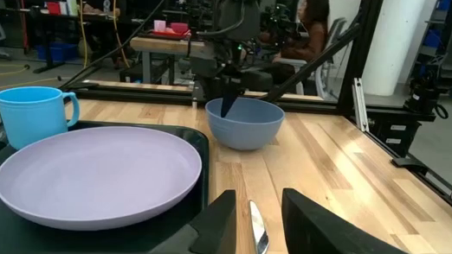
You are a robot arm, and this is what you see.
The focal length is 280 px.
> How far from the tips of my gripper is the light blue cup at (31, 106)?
About 0.432 meters straight-line.
